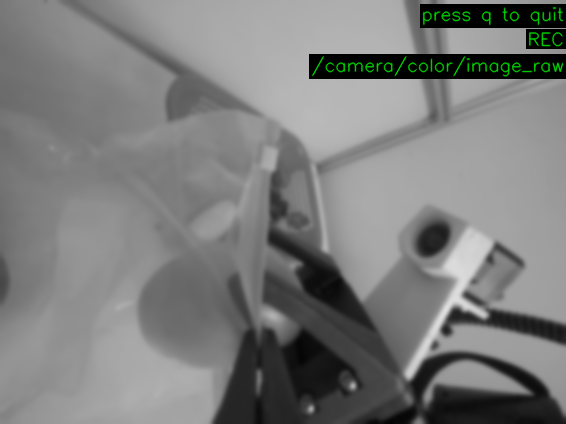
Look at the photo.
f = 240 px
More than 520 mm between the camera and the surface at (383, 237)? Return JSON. {"result": true}
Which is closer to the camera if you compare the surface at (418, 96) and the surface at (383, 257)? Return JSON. {"result": "surface at (418, 96)"}
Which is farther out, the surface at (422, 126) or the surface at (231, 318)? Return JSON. {"result": "surface at (422, 126)"}
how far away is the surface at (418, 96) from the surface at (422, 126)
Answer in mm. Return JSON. {"result_mm": 132}
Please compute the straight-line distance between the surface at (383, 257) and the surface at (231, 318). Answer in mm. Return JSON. {"result_mm": 757}
